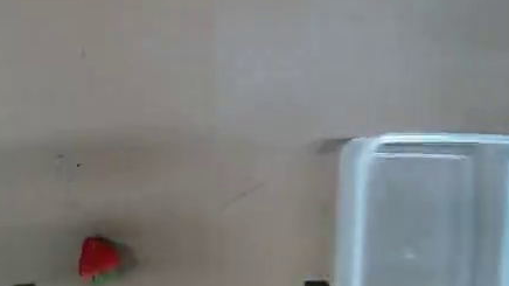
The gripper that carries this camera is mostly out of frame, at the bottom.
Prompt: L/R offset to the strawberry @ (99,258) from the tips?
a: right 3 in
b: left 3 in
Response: b

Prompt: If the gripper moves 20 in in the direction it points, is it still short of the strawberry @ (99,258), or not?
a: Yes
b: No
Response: b

